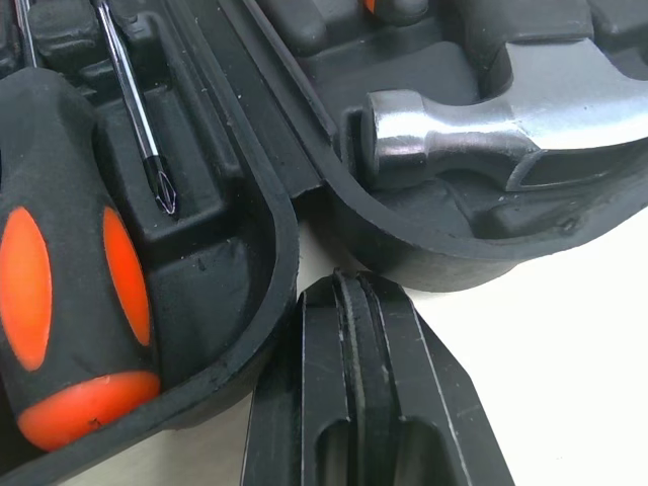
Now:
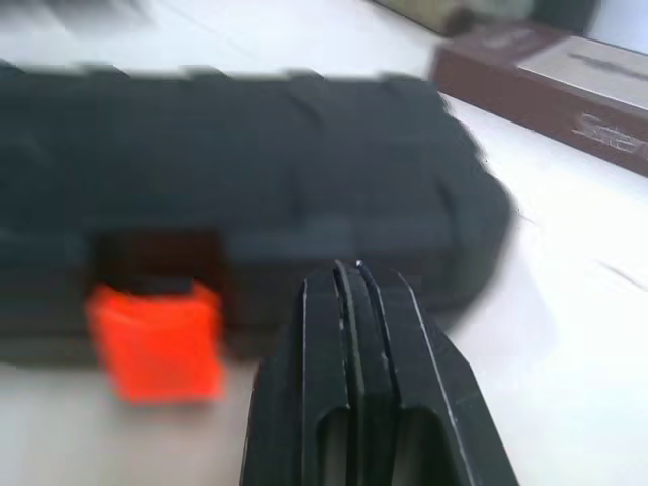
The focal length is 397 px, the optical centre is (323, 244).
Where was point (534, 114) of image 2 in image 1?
out of view
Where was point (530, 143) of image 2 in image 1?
out of view
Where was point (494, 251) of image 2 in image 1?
moved
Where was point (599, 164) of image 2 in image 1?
out of view
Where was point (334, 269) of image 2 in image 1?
on the gripper
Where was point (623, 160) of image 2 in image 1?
out of view
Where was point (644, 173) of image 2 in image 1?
out of view
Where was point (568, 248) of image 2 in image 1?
out of view
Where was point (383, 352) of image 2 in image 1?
on the gripper
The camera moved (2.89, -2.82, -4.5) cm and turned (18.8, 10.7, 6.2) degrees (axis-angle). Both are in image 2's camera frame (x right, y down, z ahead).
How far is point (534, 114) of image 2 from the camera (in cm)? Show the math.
In image 1: out of view, so can't triangulate
Depth by eye ≈ 30.9 cm
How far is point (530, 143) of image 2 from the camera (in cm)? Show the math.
In image 1: out of view, so can't triangulate
Depth by eye ≈ 31.6 cm
